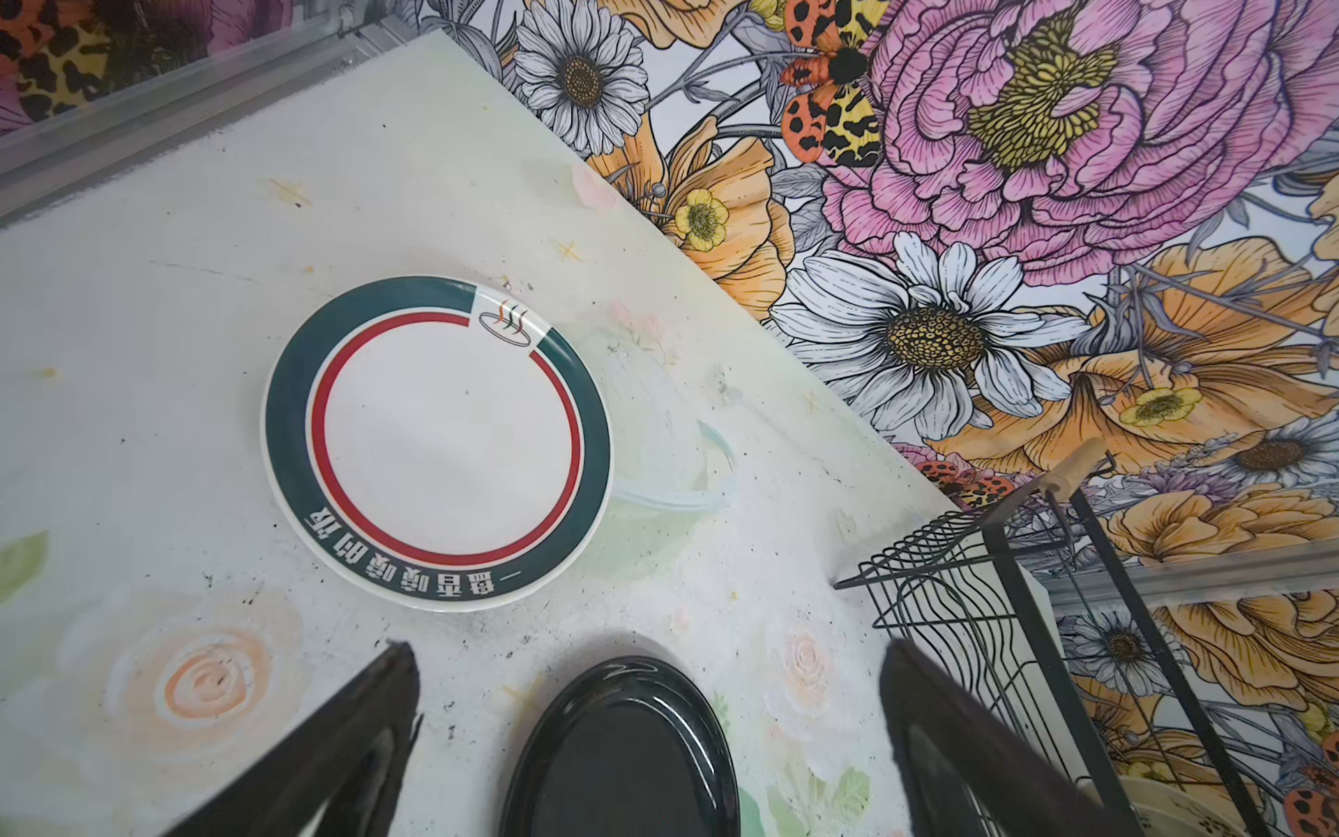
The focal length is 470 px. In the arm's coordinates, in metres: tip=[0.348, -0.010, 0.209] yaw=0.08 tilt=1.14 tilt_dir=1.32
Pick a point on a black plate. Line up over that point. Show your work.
Black plate: pixel (623, 754)
Where the gripper would land: (415, 708)
Gap right in the image: about 0.116 m
Gap up in the image: about -0.020 m
Image right, in the arm's axes = (cos(yaw), sin(yaw)) = (cos(0.08), sin(0.08)) = (0.997, 0.080)
Image up, in the arm's axes = (-sin(yaw), cos(yaw)) = (-0.080, 0.997)
Move = gap right * image right + gap up * image up = 0.116 * (0.997, 0.080) + (-0.020) * (-0.080, 0.997) = (0.117, -0.011) m
New position = tip + move = (0.348, -0.010) + (0.117, -0.011) = (0.465, -0.021) m
Length of the move = sqrt(0.117^2 + (-0.011)^2) = 0.118 m
Lined up to begin with (within 0.02 m)? 0.118 >= 0.02, so no
